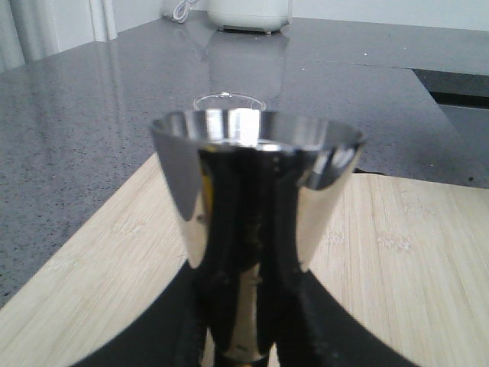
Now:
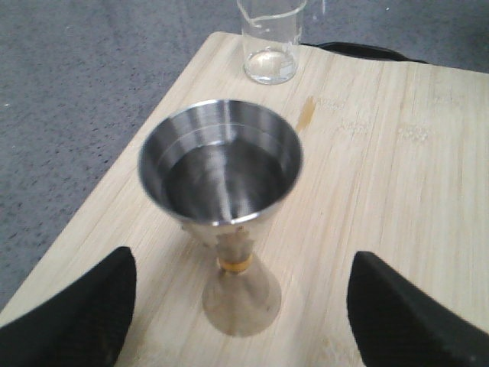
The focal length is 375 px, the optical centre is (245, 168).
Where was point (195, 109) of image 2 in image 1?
moved
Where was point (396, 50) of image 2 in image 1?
hidden
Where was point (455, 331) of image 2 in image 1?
on the gripper
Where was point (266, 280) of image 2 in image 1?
out of view
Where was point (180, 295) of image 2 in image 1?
out of view
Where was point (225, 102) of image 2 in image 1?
moved
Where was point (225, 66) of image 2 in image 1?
hidden
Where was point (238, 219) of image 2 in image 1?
moved
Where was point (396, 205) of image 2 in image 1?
[402, 328]
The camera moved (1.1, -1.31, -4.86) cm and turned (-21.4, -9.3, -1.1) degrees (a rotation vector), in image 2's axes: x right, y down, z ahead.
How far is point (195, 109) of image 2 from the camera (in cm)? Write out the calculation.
In image 1: it moved, so can't triangulate
Estimated depth ≈ 12.0 cm
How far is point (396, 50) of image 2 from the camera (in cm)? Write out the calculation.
In image 1: hidden, so can't triangulate
Estimated depth ≈ 35.9 cm
